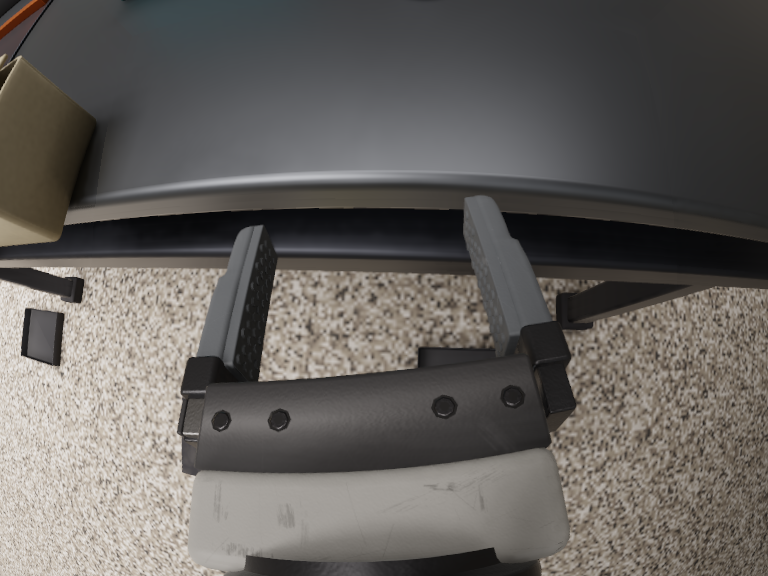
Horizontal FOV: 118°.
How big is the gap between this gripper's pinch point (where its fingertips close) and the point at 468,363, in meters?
0.072

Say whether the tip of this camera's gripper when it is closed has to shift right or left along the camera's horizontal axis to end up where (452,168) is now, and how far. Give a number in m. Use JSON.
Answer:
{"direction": "right", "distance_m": 0.039}

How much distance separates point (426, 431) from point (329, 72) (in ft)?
0.654

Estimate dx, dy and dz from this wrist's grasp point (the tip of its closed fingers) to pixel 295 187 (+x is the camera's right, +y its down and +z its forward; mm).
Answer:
(-38, -29, 51)

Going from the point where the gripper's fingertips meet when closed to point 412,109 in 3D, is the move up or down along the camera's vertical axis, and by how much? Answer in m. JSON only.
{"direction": "up", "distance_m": 0.071}

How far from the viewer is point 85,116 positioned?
191 mm

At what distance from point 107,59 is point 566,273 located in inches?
18.29

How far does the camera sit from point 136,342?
107.1cm

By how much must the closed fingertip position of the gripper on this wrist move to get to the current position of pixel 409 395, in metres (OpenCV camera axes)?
(0.011, 0.041, -0.061)

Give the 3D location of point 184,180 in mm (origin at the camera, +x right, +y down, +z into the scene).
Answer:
(-112, -61, 183)

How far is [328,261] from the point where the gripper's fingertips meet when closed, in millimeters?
195

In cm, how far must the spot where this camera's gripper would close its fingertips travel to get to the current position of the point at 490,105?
10.8

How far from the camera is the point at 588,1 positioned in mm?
189

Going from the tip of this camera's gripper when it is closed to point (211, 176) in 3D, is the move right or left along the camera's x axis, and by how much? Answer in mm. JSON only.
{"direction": "left", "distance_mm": 87}

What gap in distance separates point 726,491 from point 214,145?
1650mm

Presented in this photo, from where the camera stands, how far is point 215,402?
70 millimetres

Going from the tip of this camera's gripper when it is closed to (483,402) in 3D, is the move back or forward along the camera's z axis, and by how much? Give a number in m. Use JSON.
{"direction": "back", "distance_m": 0.064}

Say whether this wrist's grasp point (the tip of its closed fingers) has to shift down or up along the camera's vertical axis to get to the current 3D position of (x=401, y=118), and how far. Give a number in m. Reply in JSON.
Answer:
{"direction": "up", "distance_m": 0.066}

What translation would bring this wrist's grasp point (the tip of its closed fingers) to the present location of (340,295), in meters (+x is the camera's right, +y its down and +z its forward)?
(-0.115, 0.042, 0.909)

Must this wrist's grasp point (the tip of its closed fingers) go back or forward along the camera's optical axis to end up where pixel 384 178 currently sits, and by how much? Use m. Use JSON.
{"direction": "forward", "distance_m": 0.044}
